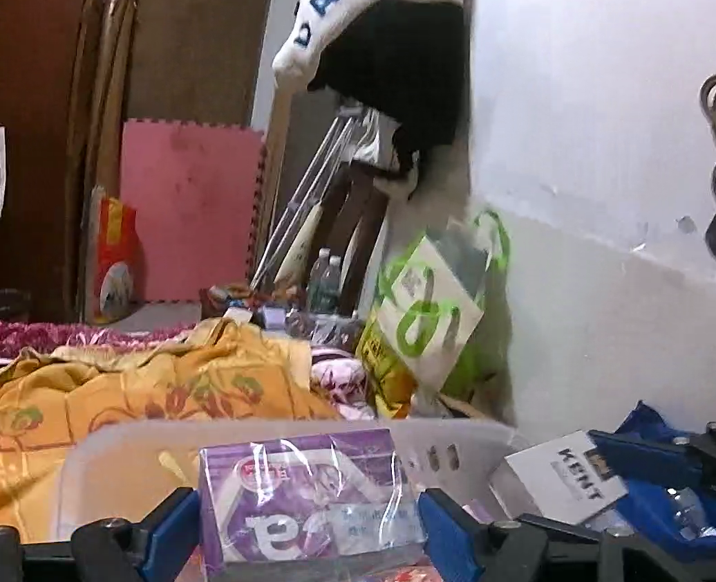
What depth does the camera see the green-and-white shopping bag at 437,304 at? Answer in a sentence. The green-and-white shopping bag at 437,304 lies at roughly 99.3 centimeters from the camera.
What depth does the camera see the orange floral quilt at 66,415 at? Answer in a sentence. The orange floral quilt at 66,415 lies at roughly 76.3 centimeters from the camera.
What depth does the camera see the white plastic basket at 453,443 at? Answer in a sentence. The white plastic basket at 453,443 lies at roughly 31.3 centimeters from the camera.
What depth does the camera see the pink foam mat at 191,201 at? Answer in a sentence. The pink foam mat at 191,201 lies at roughly 252.1 centimeters from the camera.
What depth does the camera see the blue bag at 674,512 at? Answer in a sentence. The blue bag at 674,512 lies at roughly 55.1 centimeters from the camera.
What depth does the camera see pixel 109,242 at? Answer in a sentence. Pixel 109,242 lies at roughly 219.1 centimeters from the camera.
